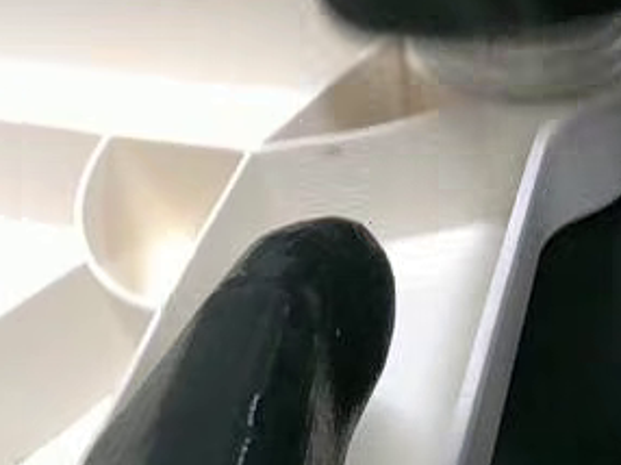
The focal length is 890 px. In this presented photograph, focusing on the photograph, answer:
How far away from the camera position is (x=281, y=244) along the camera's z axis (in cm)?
9.0

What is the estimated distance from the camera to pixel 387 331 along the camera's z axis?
100mm

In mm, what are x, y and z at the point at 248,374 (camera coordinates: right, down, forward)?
(-4, 10, 67)

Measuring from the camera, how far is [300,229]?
96mm

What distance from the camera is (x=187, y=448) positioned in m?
0.062

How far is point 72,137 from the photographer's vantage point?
0.224 m

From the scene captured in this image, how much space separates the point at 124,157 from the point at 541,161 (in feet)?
0.320

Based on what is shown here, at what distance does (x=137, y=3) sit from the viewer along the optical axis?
0.801ft

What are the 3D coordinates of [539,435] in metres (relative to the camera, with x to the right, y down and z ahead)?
(0.050, 0.045, 0.190)

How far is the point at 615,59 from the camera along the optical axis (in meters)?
0.187

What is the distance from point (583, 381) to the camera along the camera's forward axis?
19.8 cm

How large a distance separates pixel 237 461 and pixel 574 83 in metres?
0.150

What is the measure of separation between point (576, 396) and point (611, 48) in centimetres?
7.9

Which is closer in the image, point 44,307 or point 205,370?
point 205,370

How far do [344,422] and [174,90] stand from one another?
180 mm

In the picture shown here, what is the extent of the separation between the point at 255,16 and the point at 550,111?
0.081m

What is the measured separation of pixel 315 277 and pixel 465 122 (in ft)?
0.401

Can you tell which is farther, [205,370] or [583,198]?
[583,198]

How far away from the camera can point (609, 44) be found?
0.183m

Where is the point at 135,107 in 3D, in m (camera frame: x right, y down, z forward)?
(-0.046, -0.033, 0.242)
